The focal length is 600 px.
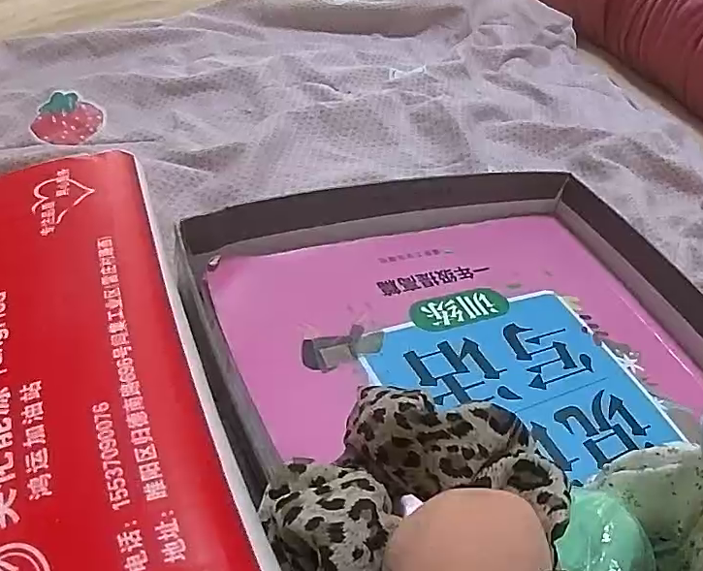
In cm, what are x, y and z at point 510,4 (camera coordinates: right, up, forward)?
(16.6, 34.4, 63.9)

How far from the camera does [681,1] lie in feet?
1.963

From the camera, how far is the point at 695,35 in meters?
0.588

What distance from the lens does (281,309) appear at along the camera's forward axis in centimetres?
25.1

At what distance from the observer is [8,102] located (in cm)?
40.3

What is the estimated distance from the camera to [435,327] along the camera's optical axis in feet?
0.839

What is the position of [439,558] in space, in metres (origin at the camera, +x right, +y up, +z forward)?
(0.016, -0.052, 0.105)

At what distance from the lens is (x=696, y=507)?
10.6cm

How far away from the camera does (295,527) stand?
0.126 meters

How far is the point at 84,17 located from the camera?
2.033ft

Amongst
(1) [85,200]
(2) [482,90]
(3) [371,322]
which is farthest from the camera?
(2) [482,90]

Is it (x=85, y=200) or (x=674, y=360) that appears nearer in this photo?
(x=85, y=200)

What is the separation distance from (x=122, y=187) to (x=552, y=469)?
154 millimetres

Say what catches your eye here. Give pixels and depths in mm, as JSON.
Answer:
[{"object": "leopard-print scrunchie", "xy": [409, 472], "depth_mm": 142}, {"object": "lilac sheet", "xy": [380, 75], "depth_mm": 488}, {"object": "green floral cloth", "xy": [661, 530], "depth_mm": 109}, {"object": "red tissue pack", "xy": [79, 414], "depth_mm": 111}, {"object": "dark shallow box", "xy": [380, 210], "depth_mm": 297}]

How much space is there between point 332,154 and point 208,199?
96 mm

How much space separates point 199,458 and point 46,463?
31mm

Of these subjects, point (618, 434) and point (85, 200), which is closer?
point (85, 200)

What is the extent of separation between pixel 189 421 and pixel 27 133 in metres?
0.356
